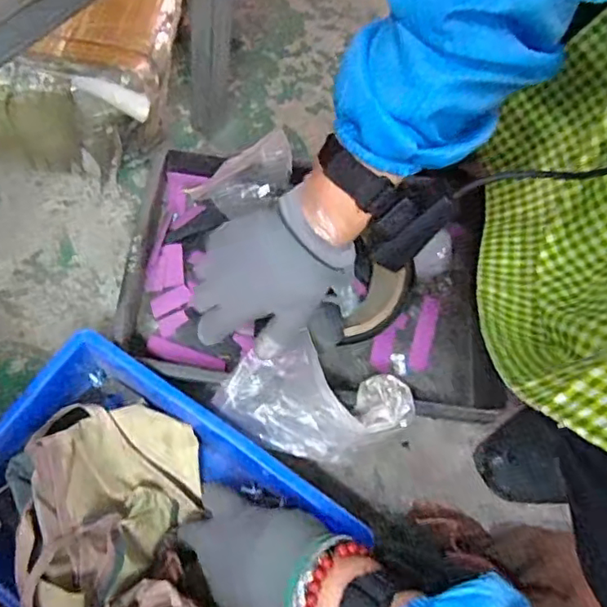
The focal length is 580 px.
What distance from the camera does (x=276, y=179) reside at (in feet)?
2.014

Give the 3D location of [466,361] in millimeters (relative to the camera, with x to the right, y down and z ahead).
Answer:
(162, 59, 627)

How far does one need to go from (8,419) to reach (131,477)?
4.48 inches

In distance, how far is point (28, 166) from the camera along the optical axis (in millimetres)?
609

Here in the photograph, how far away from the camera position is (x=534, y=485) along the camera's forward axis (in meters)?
0.558

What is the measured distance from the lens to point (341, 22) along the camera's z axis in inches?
30.80

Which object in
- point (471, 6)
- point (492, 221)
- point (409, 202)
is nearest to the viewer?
point (471, 6)

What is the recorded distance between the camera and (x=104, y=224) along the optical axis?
61.3 centimetres

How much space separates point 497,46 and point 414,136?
2.66 inches

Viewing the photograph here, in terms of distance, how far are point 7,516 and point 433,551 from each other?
38.3 cm

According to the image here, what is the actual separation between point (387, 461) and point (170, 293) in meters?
0.274

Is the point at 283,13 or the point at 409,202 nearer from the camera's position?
the point at 409,202

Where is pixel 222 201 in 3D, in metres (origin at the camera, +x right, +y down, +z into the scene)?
(-0.092, -0.113, 0.626)

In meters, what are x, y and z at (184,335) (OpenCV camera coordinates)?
(-0.123, 0.032, 0.575)

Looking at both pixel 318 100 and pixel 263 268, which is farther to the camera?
pixel 318 100

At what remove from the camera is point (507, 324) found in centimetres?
45.2

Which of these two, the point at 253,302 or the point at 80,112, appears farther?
the point at 80,112

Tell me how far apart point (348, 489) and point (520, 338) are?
0.760ft

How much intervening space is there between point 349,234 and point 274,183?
0.218 meters

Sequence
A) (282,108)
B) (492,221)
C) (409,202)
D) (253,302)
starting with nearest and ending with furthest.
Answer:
(409,202), (253,302), (492,221), (282,108)

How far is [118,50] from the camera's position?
492mm

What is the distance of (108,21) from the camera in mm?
500

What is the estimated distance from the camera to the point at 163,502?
48.9 centimetres
